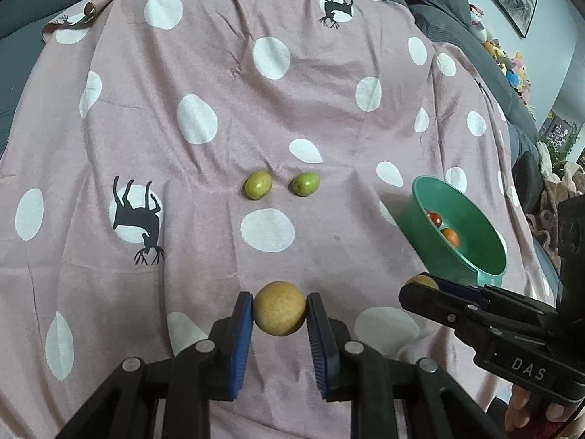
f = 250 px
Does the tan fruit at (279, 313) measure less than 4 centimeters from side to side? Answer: yes
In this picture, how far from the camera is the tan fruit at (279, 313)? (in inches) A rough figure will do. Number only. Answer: 4
